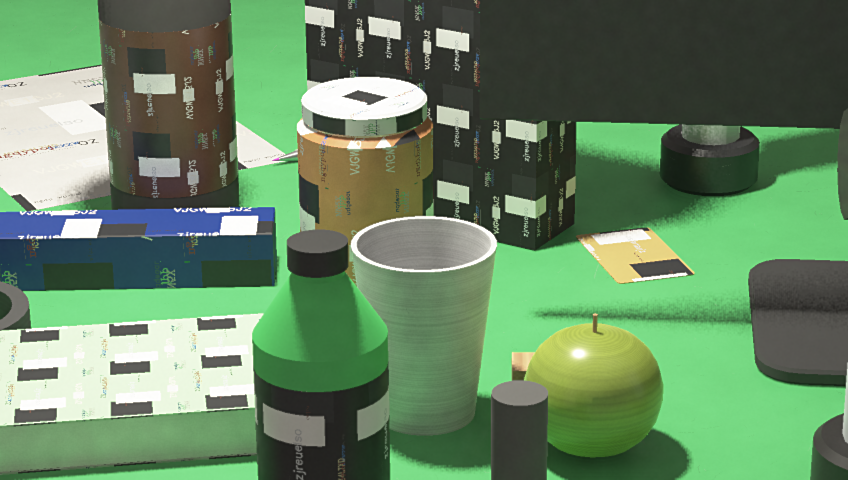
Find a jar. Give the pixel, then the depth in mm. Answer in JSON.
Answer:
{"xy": [363, 156], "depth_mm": 1318}

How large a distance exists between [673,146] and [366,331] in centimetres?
54.8

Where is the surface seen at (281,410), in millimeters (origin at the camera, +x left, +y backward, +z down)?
(69, -1034, 83)

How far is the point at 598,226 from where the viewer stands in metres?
1.473

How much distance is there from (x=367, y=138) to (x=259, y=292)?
5.20 inches

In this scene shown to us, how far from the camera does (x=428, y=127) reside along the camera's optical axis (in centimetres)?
134.7

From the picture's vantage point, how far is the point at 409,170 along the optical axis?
133.3cm

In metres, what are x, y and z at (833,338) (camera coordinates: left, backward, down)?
(-0.246, -1.278, 0.059)

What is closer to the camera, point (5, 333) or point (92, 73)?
point (5, 333)

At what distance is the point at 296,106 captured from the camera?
1718 millimetres

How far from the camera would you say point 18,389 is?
1178 mm

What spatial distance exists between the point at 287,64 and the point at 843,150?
837 millimetres

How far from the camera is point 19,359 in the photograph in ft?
3.983

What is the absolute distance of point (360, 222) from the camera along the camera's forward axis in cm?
133.5

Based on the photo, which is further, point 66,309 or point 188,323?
point 66,309

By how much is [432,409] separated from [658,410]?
12.6 centimetres

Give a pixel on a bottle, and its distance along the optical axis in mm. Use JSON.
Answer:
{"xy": [321, 371], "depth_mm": 1020}

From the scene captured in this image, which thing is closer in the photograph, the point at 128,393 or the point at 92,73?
the point at 128,393

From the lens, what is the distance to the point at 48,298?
4.484 feet
